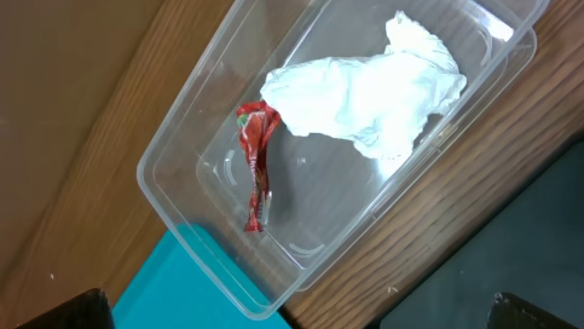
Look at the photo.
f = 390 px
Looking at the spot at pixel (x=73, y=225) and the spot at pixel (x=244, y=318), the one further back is the spot at pixel (x=73, y=225).
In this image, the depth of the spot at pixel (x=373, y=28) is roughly 37.2 cm.
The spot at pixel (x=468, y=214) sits 33.7 cm from the camera.
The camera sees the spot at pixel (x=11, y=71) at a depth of 42.2 cm.
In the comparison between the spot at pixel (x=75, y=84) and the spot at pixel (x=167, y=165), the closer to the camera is the spot at pixel (x=167, y=165).
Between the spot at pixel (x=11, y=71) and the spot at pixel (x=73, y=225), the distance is 25.4 cm.
